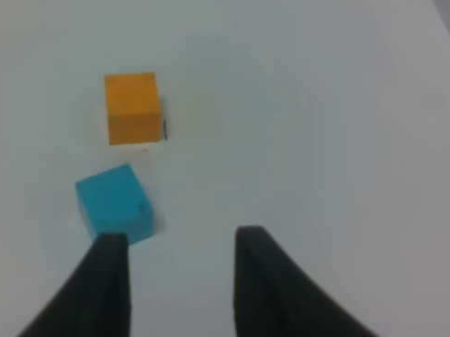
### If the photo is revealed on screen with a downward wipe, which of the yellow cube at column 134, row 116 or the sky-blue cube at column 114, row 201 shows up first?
The yellow cube.

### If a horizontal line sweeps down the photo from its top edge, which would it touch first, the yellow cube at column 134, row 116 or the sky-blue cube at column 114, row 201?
The yellow cube.

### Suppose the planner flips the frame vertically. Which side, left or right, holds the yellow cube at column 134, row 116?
Left.

